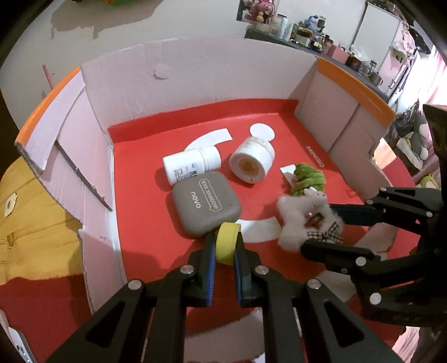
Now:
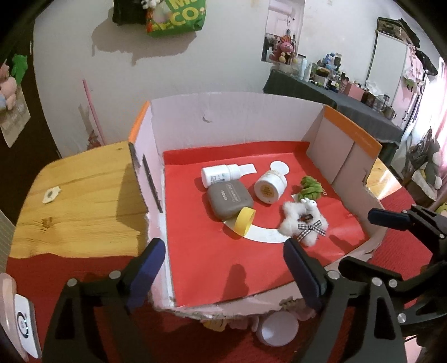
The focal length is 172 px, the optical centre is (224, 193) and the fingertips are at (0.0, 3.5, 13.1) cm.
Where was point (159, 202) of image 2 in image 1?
[104, 200]
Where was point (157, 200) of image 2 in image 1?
[99, 197]
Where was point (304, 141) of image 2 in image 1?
[292, 98]
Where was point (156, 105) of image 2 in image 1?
[90, 69]
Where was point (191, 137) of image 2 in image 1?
[142, 102]
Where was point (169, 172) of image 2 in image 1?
[118, 152]
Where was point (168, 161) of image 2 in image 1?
[116, 138]
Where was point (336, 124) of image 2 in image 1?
[334, 81]
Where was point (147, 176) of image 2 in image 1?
[75, 172]
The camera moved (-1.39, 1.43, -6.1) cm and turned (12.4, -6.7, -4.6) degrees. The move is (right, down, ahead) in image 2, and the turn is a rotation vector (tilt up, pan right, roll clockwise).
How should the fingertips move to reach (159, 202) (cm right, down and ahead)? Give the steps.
Same point in image 1: (104, 200)
Lens distortion: too large to triangulate
Depth ≈ 19.0 cm
Right of the camera ≈ -7.5 cm
Down from the camera ≈ 1.1 cm
Offset = (right, down, depth) - fingertips = (-7.5, 1.1, 19.0) - (0.0, 3.5, 13.1) = (-7.5, -2.4, 5.9) cm
Would the fingertips close on that exact spot? no
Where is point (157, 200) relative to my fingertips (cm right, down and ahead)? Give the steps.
Same point in image 1: (99, 197)
Lens distortion: too large to triangulate
Depth ≈ 18.7 cm
Right of the camera ≈ -7.7 cm
Down from the camera ≈ 0.7 cm
Offset = (right, down, depth) - fingertips = (-7.7, 0.7, 18.7) - (0.0, 3.5, 13.1) = (-7.7, -2.8, 5.6) cm
Would the fingertips close on that exact spot? no
